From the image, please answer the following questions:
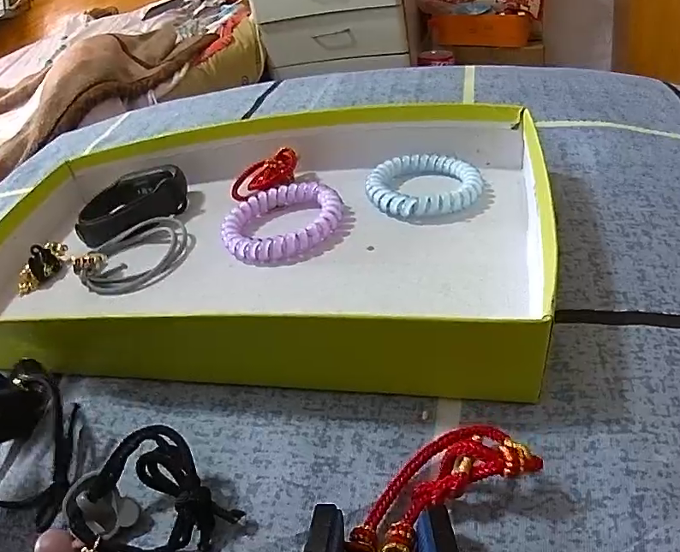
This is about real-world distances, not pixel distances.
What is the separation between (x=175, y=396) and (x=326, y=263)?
77 mm

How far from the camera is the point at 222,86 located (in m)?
1.220

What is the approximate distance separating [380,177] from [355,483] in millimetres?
148

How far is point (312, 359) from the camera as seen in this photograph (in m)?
0.146

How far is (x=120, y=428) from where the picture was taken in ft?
0.528

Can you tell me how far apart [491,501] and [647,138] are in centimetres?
24.2

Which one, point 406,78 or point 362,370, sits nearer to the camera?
point 362,370

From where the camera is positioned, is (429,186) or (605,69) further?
(605,69)

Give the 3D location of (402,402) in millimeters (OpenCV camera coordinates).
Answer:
(18, 37, 149)

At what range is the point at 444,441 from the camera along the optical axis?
4.95 inches

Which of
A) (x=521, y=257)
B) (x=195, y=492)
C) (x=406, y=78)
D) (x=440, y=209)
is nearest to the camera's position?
(x=195, y=492)

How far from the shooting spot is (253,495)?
134mm

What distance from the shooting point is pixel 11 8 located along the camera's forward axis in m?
1.717

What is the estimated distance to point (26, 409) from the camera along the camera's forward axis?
16.0 centimetres

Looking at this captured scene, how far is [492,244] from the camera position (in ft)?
0.655

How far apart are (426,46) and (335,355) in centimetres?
151.2

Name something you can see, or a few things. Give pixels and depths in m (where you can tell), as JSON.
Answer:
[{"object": "red braided bracelet", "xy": [448, 475]}, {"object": "tray", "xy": [251, 350], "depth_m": 0.149}]

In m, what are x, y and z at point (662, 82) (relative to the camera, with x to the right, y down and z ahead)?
(0.241, -0.165, 0.336)
